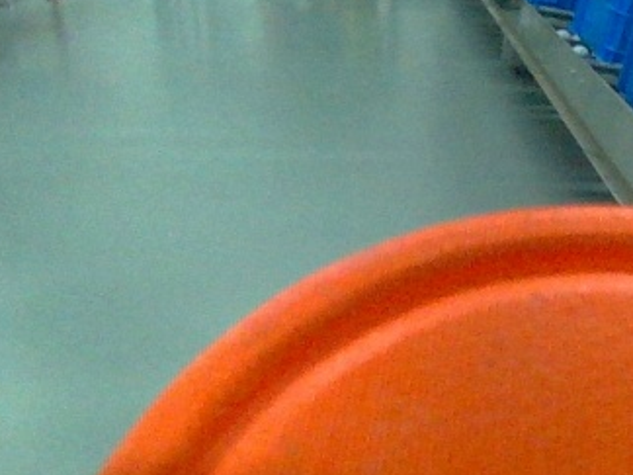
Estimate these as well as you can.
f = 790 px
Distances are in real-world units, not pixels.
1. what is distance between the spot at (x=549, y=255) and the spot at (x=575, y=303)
0.8 centimetres.
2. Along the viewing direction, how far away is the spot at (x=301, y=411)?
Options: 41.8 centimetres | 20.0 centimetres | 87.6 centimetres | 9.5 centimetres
9.5 centimetres
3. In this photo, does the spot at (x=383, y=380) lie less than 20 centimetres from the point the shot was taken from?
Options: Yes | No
Yes
